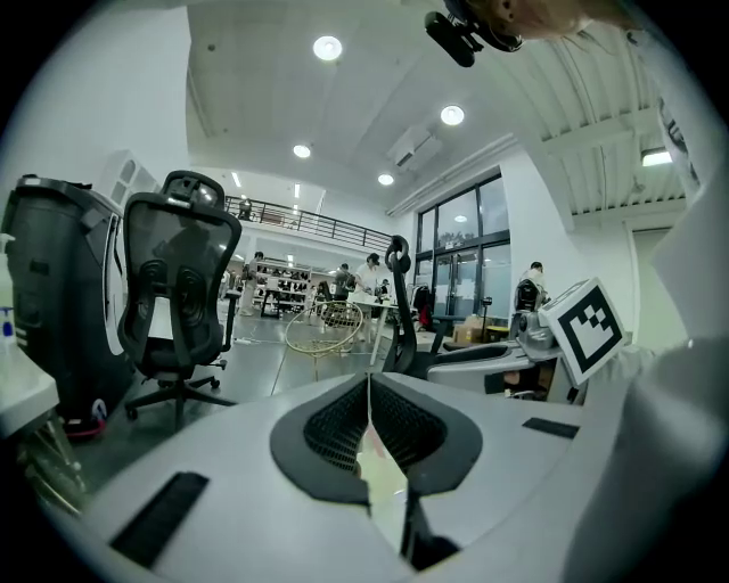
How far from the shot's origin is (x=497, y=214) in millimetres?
3502

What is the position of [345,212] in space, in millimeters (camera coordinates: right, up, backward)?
(-749, 2924, -6044)

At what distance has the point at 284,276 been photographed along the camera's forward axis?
5.03 metres

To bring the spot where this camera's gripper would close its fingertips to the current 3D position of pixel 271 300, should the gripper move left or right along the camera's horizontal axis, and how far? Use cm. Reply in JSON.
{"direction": "left", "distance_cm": 270.7}

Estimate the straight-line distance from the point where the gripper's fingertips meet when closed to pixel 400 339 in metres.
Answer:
0.82

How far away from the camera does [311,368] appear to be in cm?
162.2

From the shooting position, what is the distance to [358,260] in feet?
18.87

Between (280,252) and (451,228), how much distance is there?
536.9cm

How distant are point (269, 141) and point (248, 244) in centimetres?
312.5

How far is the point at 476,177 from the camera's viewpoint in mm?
3692

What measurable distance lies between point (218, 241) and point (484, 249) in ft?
16.29

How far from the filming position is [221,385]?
3.058 ft

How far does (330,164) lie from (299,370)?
6.01 metres

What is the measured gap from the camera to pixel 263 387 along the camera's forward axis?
3.550 feet

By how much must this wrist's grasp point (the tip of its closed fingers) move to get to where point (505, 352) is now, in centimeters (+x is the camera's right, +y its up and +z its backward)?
(15.0, -1.7, -4.7)

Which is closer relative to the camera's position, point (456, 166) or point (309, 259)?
point (456, 166)

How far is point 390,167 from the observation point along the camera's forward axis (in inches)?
192.23

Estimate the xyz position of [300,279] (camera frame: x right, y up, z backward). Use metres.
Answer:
(-2.070, 0.352, -5.209)

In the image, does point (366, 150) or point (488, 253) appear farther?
point (366, 150)

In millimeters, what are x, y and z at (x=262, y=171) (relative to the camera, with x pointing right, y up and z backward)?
(-3326, 3855, -4386)

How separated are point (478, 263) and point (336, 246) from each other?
4174 millimetres

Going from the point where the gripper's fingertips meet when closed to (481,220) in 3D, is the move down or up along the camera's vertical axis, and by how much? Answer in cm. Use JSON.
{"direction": "up", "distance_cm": 192.8}

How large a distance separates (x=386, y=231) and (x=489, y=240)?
12.649 ft

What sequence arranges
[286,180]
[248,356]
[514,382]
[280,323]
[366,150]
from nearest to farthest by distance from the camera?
[514,382] < [248,356] < [280,323] < [366,150] < [286,180]

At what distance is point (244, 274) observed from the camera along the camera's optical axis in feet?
12.01

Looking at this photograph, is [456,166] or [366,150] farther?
[366,150]

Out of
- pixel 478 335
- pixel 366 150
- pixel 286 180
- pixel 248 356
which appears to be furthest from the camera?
pixel 286 180
